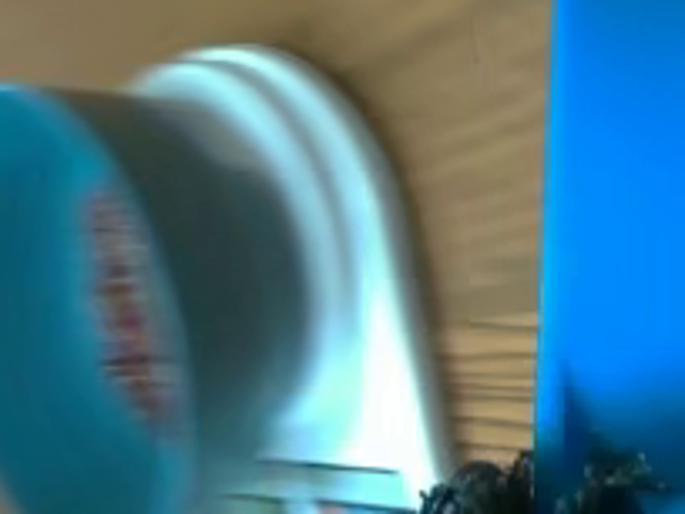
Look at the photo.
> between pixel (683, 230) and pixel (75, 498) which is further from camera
pixel (75, 498)
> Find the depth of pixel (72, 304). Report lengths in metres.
0.476
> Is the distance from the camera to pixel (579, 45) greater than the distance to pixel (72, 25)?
no
